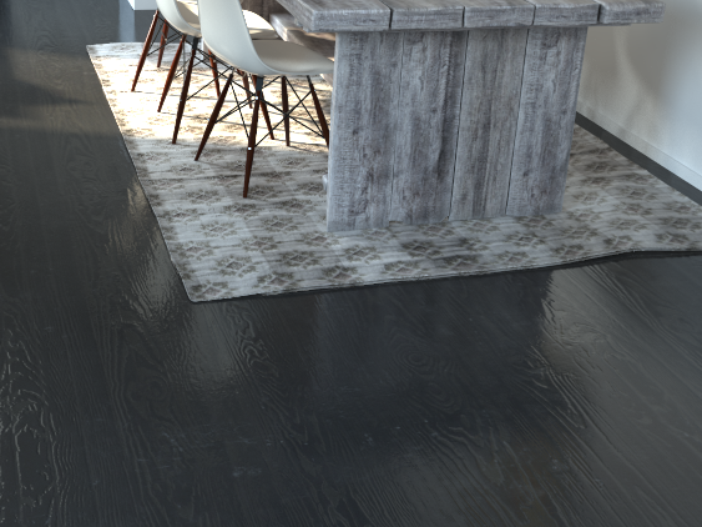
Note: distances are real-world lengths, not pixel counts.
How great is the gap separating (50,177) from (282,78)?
90 cm

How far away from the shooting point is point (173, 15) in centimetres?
399

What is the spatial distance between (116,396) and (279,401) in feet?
1.28

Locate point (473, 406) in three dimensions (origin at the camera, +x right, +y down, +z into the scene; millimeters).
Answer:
(295, 344, 2712)

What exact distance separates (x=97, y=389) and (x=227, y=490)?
0.50 meters

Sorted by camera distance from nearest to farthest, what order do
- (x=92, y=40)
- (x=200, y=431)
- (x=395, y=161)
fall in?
(x=200, y=431) → (x=395, y=161) → (x=92, y=40)

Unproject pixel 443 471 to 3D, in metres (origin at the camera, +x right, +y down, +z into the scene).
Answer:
(0.20, 0.45, 2.47)

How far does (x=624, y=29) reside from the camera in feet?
14.7

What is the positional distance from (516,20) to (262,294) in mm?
1085

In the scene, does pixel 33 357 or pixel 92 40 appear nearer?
pixel 33 357

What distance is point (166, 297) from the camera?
3.10 m

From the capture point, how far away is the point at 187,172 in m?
3.94

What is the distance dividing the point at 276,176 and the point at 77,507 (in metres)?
1.87

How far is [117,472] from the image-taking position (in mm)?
2394

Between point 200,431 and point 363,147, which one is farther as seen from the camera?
point 363,147

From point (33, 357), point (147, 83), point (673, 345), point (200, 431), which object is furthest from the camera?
point (147, 83)

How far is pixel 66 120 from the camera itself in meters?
4.37

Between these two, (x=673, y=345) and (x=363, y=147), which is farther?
(x=363, y=147)

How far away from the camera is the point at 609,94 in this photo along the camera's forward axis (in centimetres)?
463

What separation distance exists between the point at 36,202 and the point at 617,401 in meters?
1.97

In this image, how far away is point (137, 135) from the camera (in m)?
4.24

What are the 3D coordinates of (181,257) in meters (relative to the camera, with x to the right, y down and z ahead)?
(-0.51, -0.02, 3.32)

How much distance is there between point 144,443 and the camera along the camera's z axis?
2492mm
